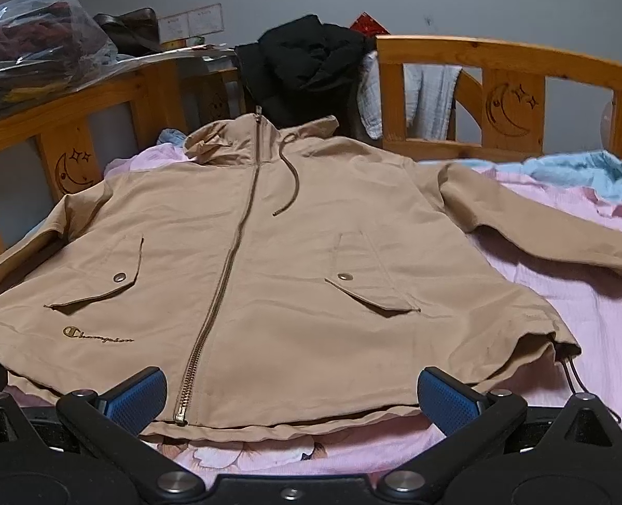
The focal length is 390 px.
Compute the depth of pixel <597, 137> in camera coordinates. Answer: about 70.3 in
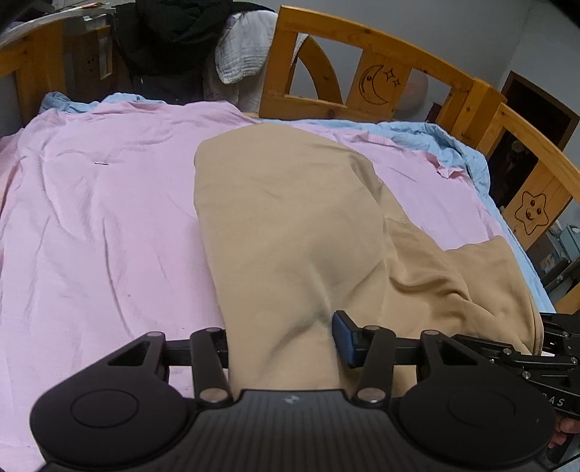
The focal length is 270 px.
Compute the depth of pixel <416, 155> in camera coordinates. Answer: about 20.7 in
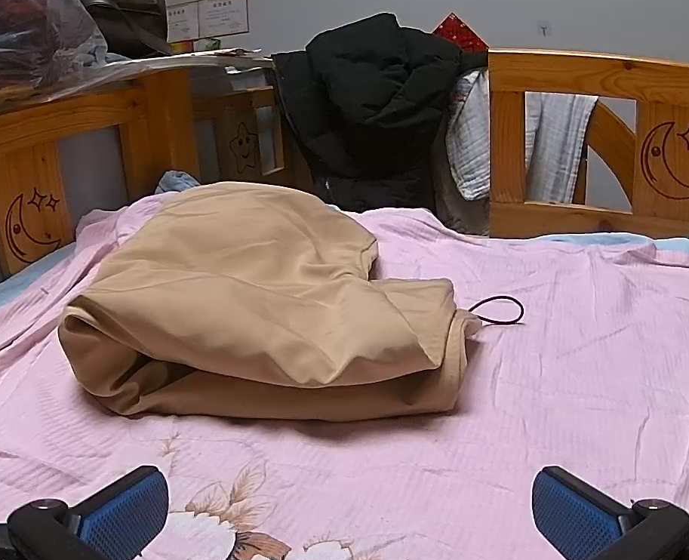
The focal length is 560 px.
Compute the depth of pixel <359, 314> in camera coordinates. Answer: about 14.0 in
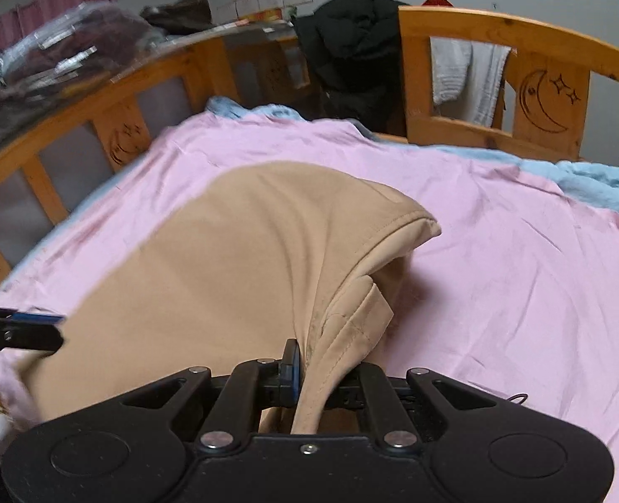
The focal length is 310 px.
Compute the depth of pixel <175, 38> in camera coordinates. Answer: about 23.0 in
